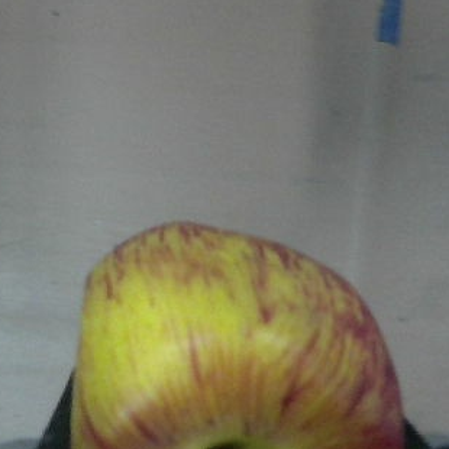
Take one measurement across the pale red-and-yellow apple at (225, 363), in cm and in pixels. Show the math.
Real span ≈ 5.7 cm
Edges: (77, 363), (390, 363)
Span in the image = 390 - 77 = 313 px
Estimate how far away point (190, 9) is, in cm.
30.4
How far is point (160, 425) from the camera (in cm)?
10.8
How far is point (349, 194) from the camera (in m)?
0.31
